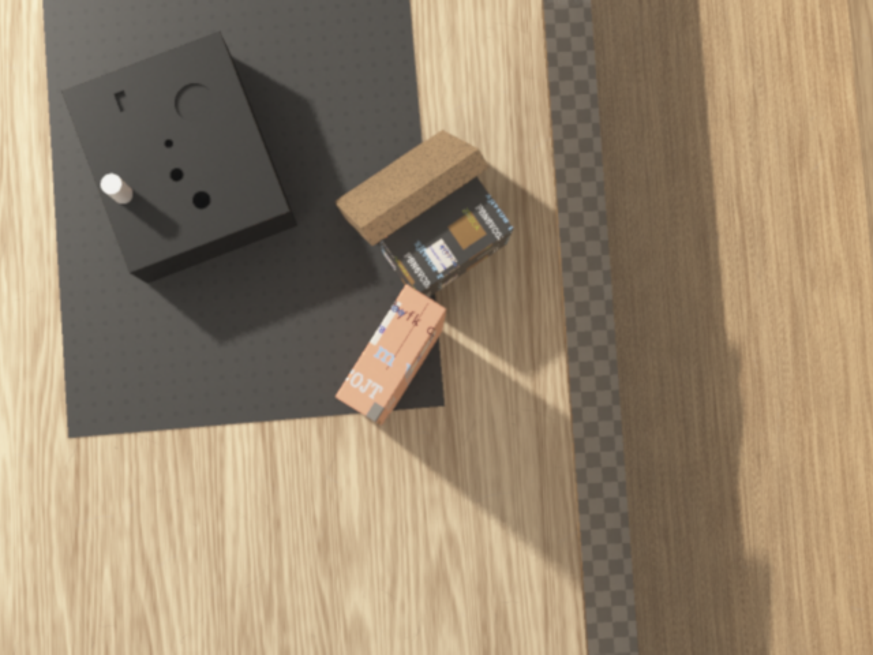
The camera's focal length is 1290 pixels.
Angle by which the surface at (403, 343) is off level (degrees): 0
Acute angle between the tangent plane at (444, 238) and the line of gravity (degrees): 90
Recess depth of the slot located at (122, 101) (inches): 0.2
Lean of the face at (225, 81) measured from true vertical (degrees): 90
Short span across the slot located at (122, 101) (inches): 0.4
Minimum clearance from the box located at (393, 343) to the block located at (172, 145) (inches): 4.9
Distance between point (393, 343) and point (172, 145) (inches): 11.4
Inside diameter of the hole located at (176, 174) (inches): 0.5
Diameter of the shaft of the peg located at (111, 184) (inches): 0.6
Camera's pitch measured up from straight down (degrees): 5
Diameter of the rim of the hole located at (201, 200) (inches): 0.6
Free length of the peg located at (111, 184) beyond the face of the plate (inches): 1.6
